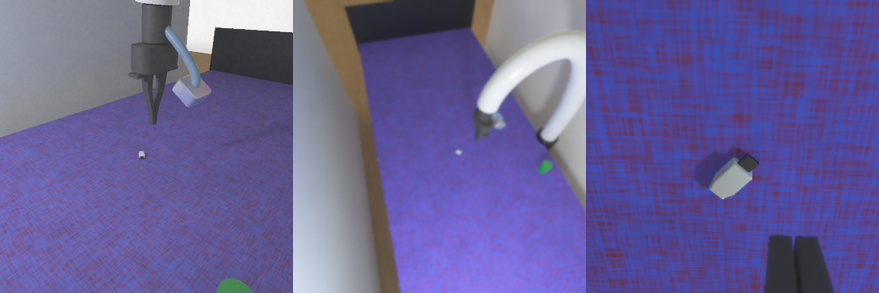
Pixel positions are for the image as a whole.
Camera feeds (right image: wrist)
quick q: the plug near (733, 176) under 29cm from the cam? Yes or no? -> yes
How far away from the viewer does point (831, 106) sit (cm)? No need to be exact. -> about 18cm
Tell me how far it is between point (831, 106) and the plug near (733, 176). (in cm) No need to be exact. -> about 6cm
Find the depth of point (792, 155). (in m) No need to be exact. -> about 0.20m
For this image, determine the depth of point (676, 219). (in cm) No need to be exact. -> about 22cm
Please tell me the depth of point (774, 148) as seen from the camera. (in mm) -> about 196mm
